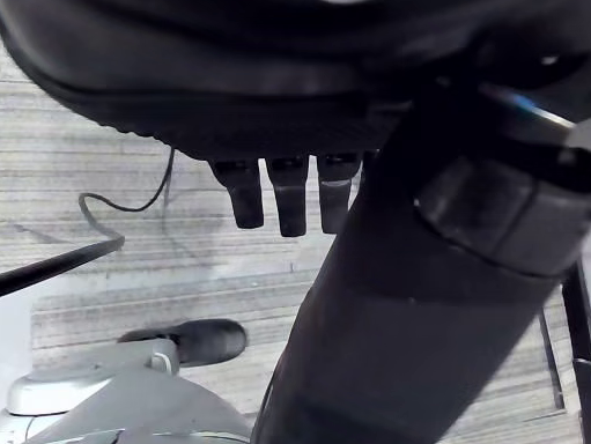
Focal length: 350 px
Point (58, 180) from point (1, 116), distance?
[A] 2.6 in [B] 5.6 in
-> B
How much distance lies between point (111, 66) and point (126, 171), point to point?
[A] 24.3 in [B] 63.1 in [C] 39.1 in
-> A
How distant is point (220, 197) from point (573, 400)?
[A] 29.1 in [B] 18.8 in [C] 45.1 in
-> A
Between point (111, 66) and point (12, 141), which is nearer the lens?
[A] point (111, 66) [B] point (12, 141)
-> A
